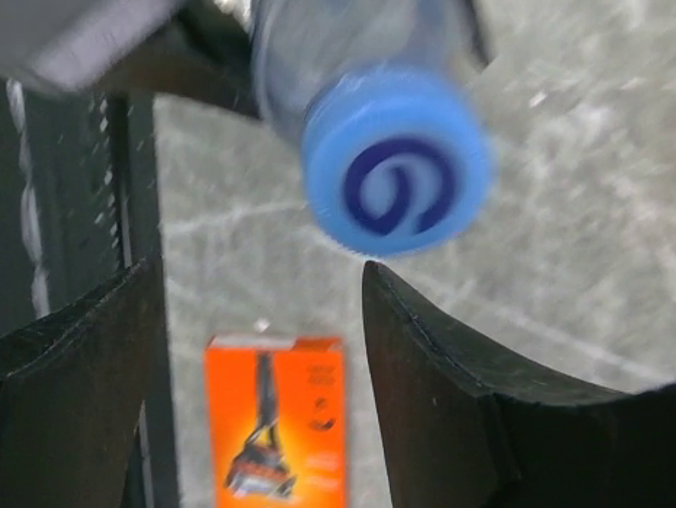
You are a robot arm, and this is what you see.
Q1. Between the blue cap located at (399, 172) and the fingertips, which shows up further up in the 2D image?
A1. the blue cap located at (399, 172)

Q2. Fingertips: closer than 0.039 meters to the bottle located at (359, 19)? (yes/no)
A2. no

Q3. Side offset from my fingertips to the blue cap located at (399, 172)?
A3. right by 2.5 centimeters

